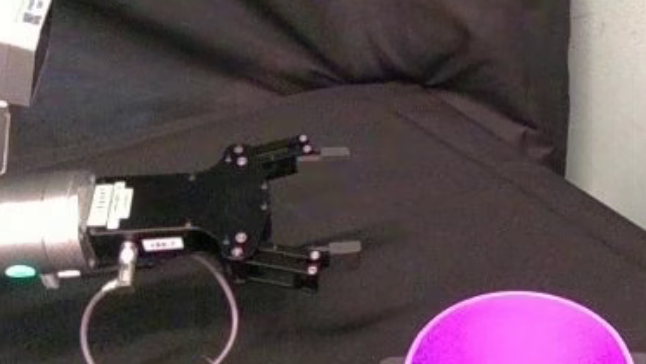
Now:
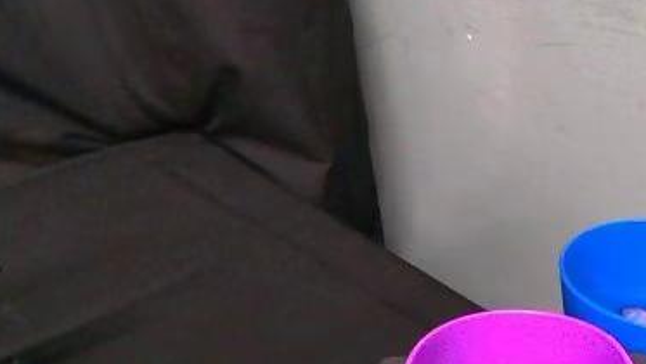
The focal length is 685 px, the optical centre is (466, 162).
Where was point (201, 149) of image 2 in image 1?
[422, 98]
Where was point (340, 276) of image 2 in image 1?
[570, 222]
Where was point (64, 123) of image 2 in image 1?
[311, 60]
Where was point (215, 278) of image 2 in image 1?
[460, 208]
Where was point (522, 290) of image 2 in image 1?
out of view
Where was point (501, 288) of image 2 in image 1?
out of view
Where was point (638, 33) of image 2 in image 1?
out of view
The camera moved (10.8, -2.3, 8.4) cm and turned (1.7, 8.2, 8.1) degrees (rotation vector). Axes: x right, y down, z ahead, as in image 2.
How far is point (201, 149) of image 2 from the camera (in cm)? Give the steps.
In image 1: (422, 98)
Lens distortion: small
Corrected for the turn = (422, 98) rotated by (-1.7, -8.2, -8.1) degrees = (315, 131)
Parallax in x = 315 − 201 = 114 px
Pixels from centre = 315 − 466 = -151 px
Depth = (focal length × move right − pixels from centre × move ahead) ÷ parallax = (685 × 10.8 − (-151) × 8.4) ÷ 114 = (7398 − (-1268.4)) ÷ 114 = 8666.4 ÷ 114 = 76.0 cm
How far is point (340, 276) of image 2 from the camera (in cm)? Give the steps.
In image 1: (570, 222)
Lens distortion: small
Corrected for the turn = (570, 222) rotated by (-1.7, -8.2, -8.1) degrees = (480, 233)
Parallax in x = 480 − 340 = 140 px
Pixels from centre = 480 − 466 = 14 px
Depth = (focal length × move right − pixels from centre × move ahead) ÷ parallax = (685 × 10.8 − 14 × 8.4) ÷ 140 = (7398 − 117.6) ÷ 140 = 7280.4 ÷ 140 = 52.0 cm
